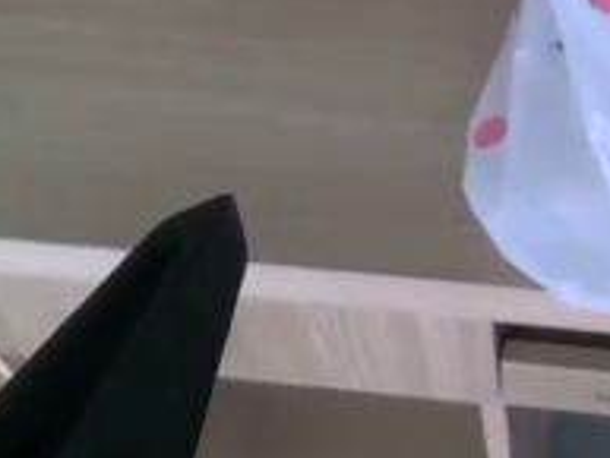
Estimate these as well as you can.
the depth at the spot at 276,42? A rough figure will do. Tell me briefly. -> Close to 55 cm.
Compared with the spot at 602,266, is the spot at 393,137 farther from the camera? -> yes
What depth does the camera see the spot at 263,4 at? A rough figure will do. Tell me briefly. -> The spot at 263,4 sits about 57 cm away.
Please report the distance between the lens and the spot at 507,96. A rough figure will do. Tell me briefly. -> About 45 cm.
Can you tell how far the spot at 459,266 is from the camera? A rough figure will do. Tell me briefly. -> Approximately 45 cm.
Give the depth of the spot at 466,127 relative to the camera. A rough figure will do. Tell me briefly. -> Estimated at 49 cm.
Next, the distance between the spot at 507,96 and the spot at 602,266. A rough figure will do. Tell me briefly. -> 10 cm
